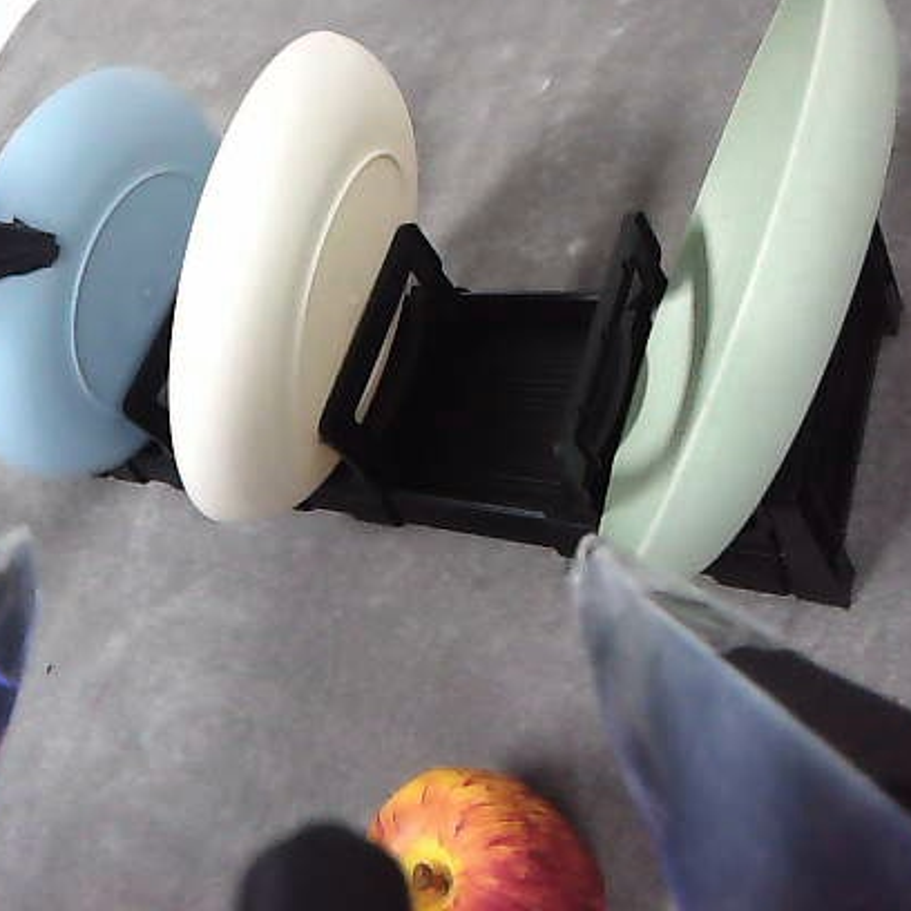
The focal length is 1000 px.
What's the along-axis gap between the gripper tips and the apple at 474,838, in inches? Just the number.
4.2
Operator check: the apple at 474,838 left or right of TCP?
right
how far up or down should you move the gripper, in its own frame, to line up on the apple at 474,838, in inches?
6.2 down
